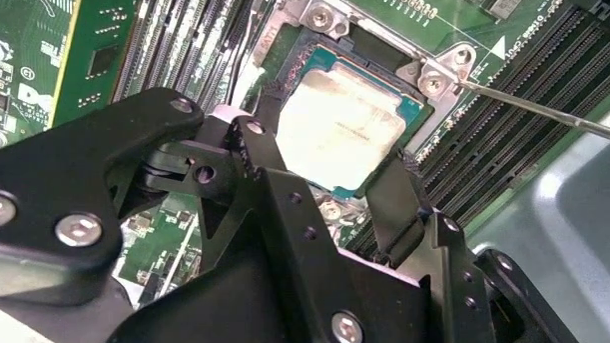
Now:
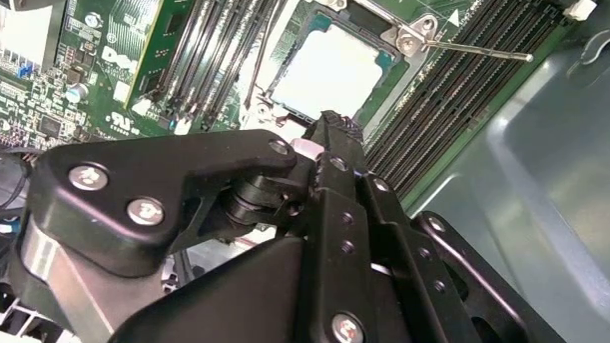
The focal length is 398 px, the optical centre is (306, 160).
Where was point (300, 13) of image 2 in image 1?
[283, 42]
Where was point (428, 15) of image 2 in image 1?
[463, 44]
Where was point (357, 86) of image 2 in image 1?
[363, 139]
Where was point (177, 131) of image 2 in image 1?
hidden
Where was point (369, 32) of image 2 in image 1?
[381, 67]
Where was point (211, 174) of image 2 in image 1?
on the gripper
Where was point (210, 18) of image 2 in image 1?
[158, 48]
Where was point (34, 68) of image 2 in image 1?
out of view
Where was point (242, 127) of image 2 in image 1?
hidden
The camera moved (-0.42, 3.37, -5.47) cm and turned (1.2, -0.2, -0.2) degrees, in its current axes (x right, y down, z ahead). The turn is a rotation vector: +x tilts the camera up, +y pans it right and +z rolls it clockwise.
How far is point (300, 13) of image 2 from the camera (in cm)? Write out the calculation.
Match in image 1: (283, 42)
Lens distortion: small
Corrected for the turn = (283, 42) rotated by (-1.2, 0.2, 0.2) degrees = (285, 51)
Disparity in y = 51 - 13 = 38 px
Pixels from centre = 51 - 160 = -109 px
Depth = (focal length · move down - pixels from centre · move ahead) / disparity = (398 · 3.37 - (-109) · (-5.47)) / 38 = (1341.26 - 596.23) / 38 = 745.03 / 38 = 19.6 cm
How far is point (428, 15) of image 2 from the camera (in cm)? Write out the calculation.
Match in image 1: (463, 44)
Lens distortion: small
Corrected for the turn = (463, 44) rotated by (-1.2, 0.2, 0.2) degrees = (464, 53)
Disparity in y = 53 - 15 = 38 px
Pixels from centre = 53 - 160 = -107 px
Depth = (focal length · move down - pixels from centre · move ahead) / disparity = (398 · 3.37 - (-107) · (-5.47)) / 38 = (1341.26 - 585.29) / 38 = 755.97 / 38 = 19.9 cm
